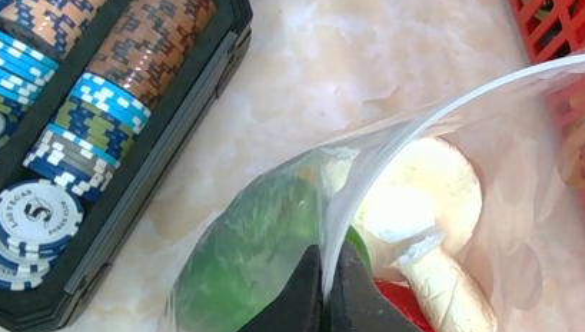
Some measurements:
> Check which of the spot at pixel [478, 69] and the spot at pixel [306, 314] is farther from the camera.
The spot at pixel [478, 69] is the farther one.
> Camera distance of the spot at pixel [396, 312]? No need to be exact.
It's about 0.10 m away.
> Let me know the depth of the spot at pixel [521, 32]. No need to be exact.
I'd say 0.40 m.
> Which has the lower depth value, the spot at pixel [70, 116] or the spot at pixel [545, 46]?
The spot at pixel [70, 116] is nearer the lens.
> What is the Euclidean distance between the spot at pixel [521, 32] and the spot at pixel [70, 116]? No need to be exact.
0.28 m or so.
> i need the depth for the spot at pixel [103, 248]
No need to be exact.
Roughly 0.31 m from the viewpoint.
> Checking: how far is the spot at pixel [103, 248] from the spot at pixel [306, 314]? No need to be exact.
I get 0.23 m.
